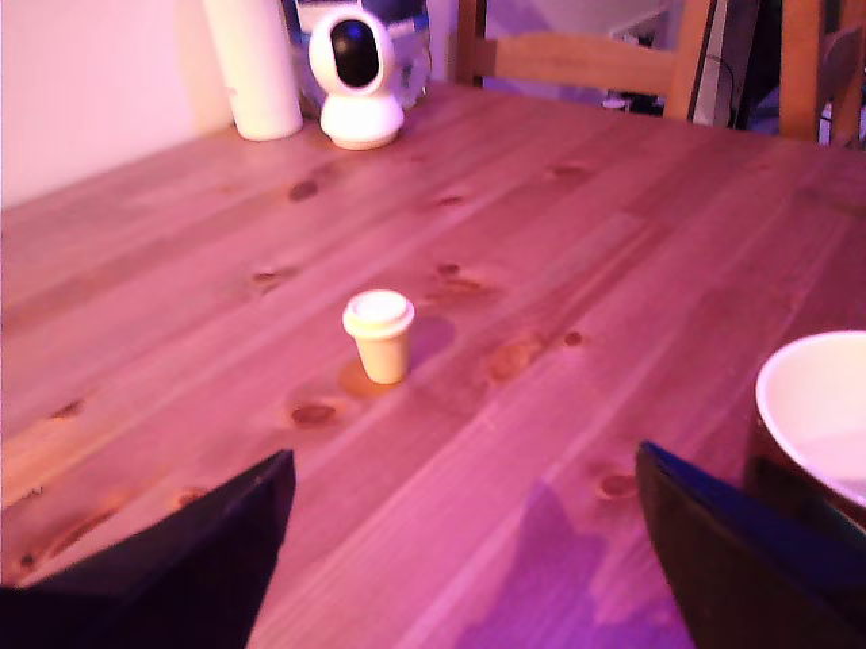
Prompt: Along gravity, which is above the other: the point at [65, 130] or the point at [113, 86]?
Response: The point at [113, 86].

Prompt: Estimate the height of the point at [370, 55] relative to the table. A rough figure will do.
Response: 85 mm.

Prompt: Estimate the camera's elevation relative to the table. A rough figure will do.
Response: 219 mm.

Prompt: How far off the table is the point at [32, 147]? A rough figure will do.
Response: 46 mm.

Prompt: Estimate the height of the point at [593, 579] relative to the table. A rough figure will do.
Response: 0 mm.

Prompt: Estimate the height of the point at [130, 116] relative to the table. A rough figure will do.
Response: 45 mm.

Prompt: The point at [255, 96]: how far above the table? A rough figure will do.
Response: 48 mm.

